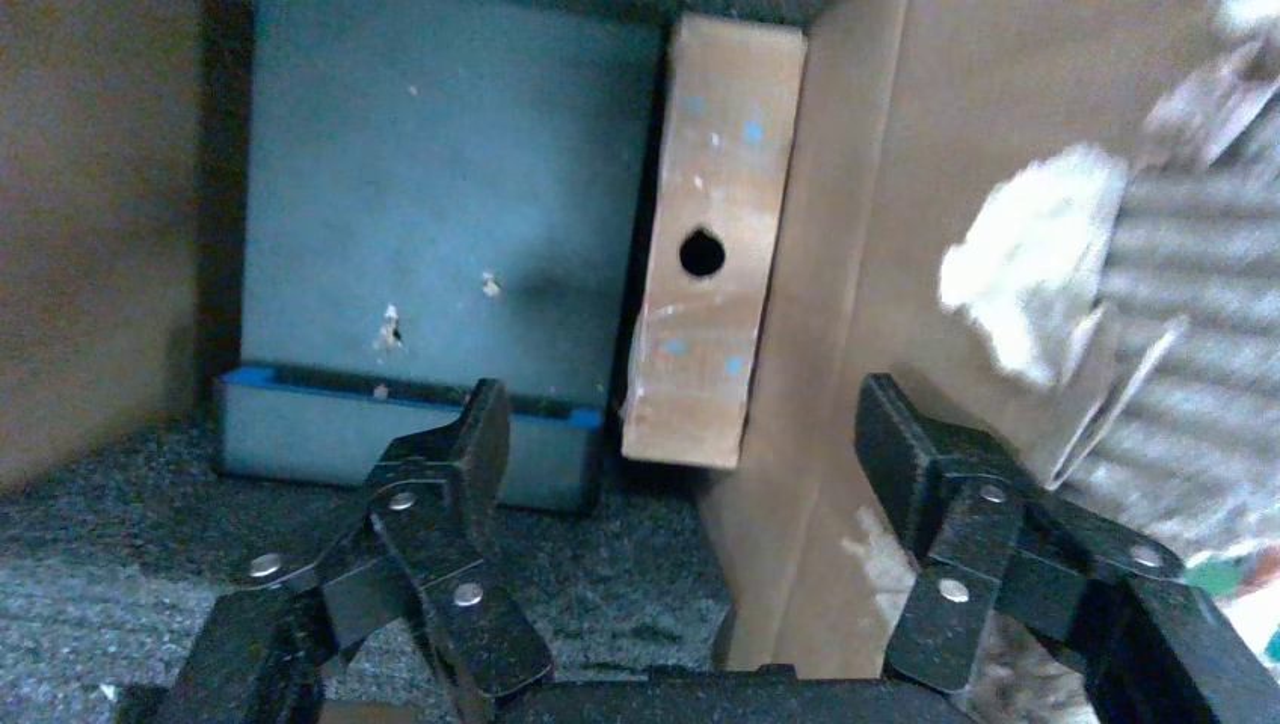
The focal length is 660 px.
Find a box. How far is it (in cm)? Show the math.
Location: (686, 415)
Edge pixels: (650, 235), (773, 252)
Span in the image = √((773 − 650)² + (252 − 235)²) = 124 px
Physical span ≈ 4.6 cm
Depth = focal length × physical span / span in the image = 660 × 4.6 / 124 = 24.5 cm
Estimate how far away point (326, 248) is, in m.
0.266
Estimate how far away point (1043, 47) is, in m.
0.127
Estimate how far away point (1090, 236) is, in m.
0.115
